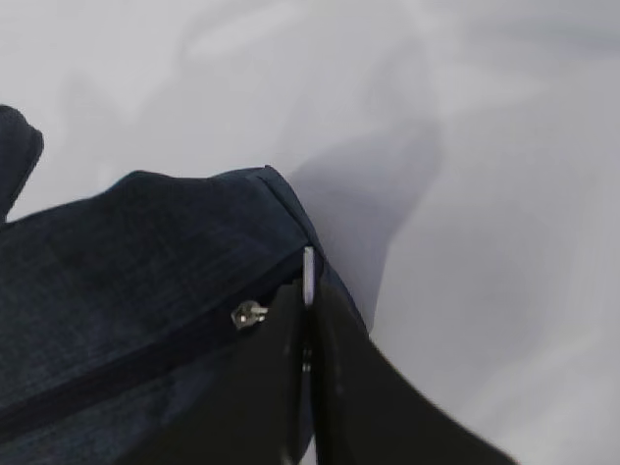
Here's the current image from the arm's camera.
Tell me how far into the scene pixel (321, 369) sits, measured from the camera. [cm] Roughly is fine.
Approximately 9 cm.
How far is pixel (473, 200) from me, looking through this camera in cm? Roughly is fine.
Approximately 29 cm.
Tell me the distance between pixel (473, 200) and pixel (410, 71). [cm] Roughly is fine.
Approximately 10 cm.
Could you estimate how far pixel (444, 180) is from the camera in cm? Roughly is fine.
Approximately 30 cm.
